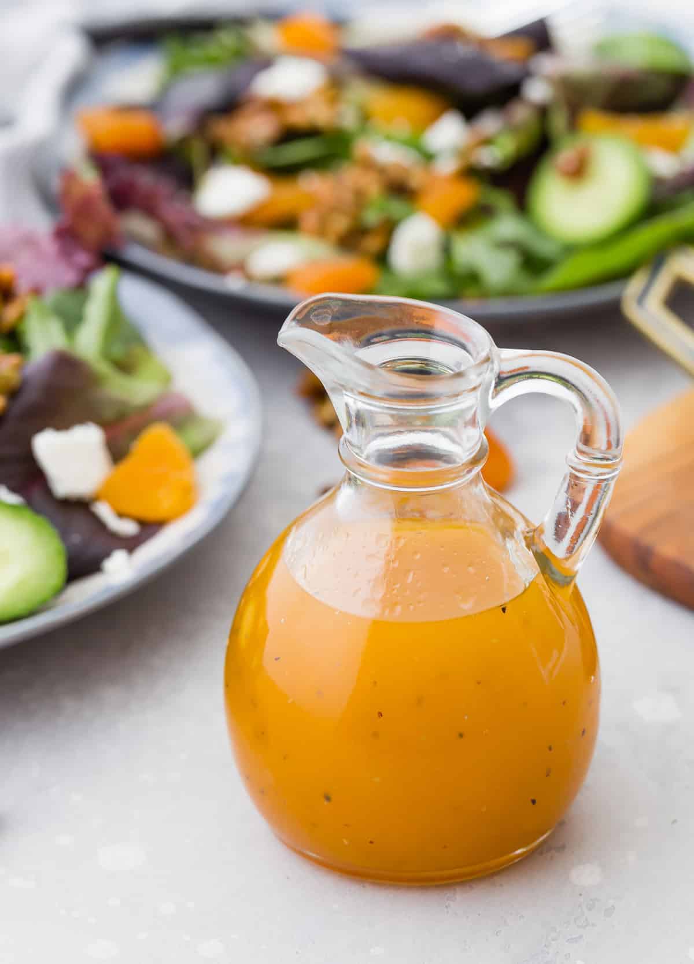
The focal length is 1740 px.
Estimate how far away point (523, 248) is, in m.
0.661
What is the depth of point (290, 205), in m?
0.712
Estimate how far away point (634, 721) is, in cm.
44.4
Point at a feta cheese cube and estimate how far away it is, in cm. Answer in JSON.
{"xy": [73, 460], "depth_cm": 48.4}
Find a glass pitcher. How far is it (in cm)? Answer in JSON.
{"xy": [422, 608], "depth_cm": 37.1}
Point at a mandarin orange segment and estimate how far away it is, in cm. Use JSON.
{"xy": [152, 478], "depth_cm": 49.3}
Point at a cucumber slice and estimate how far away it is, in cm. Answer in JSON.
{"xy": [589, 189], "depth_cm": 67.3}
